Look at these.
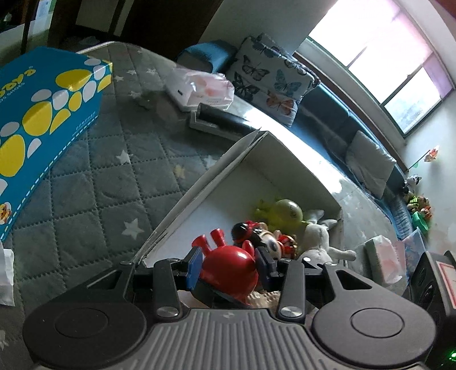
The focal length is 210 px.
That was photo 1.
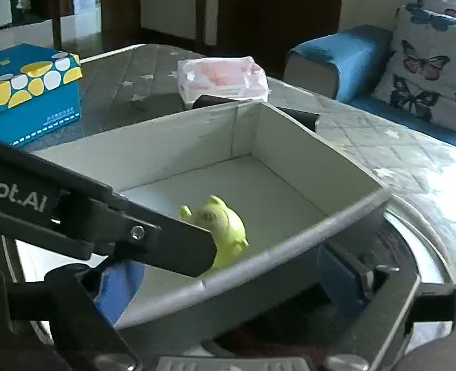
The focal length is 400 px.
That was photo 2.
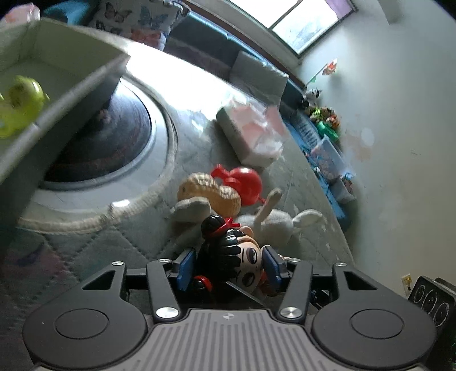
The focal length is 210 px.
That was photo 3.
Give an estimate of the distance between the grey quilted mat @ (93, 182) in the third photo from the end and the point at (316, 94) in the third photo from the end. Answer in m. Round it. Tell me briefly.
1.83 metres
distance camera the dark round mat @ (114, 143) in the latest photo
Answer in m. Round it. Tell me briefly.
About 0.21 metres.
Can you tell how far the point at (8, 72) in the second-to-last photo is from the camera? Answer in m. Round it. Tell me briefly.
Estimated at 0.42 metres.
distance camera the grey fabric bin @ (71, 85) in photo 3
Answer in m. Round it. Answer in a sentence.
Its depth is about 0.19 metres.
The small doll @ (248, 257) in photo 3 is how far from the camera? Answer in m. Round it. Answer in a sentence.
The camera is 0.14 metres from the small doll @ (248, 257) in photo 3.
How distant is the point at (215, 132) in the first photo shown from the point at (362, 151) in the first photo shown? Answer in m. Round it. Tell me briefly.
1.88 metres
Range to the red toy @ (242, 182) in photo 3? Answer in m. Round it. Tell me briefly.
Somewhere near 0.24 metres.
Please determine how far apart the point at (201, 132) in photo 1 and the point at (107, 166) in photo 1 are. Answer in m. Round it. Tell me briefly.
~0.18 metres
